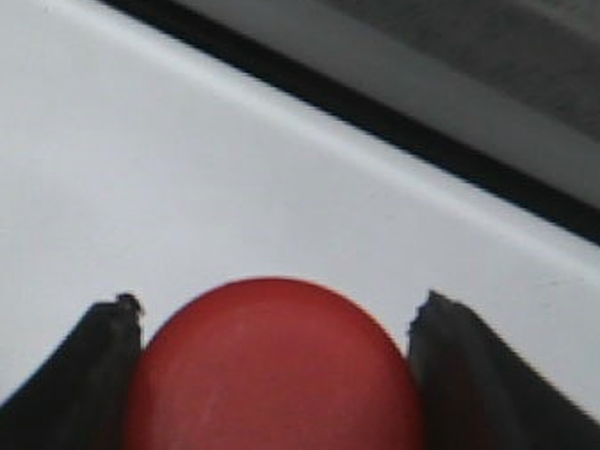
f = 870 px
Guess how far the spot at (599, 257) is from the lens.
35.1 centimetres

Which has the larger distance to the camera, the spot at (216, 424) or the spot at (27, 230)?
The spot at (27, 230)

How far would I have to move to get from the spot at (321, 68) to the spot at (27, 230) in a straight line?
12.8 centimetres

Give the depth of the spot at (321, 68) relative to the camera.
34.2 centimetres

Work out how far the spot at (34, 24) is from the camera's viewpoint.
32.9 centimetres

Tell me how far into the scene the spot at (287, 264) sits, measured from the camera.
31.6 centimetres

